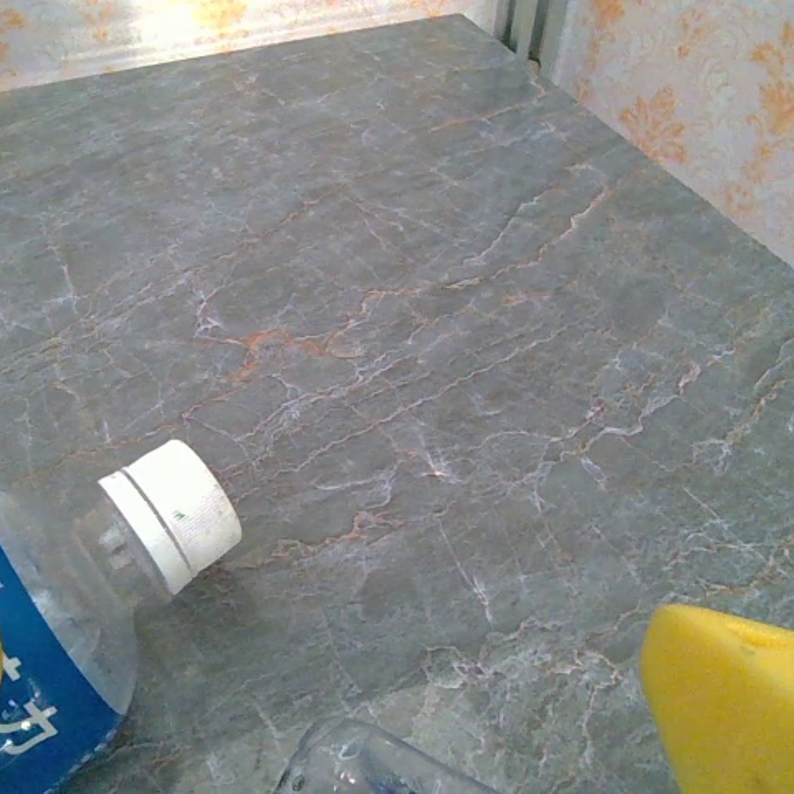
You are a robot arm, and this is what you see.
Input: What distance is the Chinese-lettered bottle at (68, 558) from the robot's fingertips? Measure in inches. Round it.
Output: roughly 2 inches
